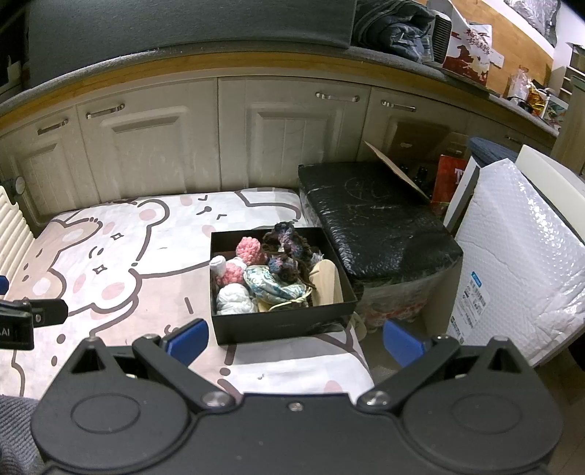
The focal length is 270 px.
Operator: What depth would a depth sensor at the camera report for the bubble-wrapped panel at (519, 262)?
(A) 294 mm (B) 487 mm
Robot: A
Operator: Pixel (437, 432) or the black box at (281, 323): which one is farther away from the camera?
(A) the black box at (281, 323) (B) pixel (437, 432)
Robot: A
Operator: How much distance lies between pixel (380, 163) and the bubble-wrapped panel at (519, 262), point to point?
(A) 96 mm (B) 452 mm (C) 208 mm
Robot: B
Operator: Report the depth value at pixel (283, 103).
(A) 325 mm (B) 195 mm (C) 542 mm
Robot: C
